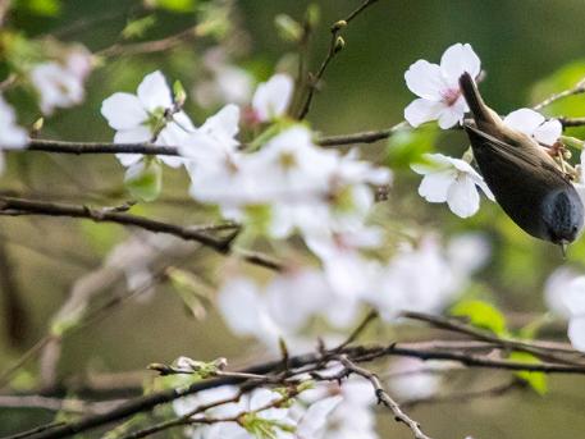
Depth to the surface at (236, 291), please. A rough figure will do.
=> The depth of the surface at (236, 291) is 56 centimetres.
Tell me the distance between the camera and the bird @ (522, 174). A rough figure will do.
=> The depth at the bird @ (522, 174) is 72 centimetres.
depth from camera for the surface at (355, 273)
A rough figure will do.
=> The distance between the lens and the surface at (355, 273) is 57 centimetres.
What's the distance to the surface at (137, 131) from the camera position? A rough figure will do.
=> The surface at (137, 131) appears at a camera distance of 69 centimetres.
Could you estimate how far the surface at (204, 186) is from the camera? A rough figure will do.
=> In camera coordinates, the surface at (204, 186) has a depth of 56 centimetres.
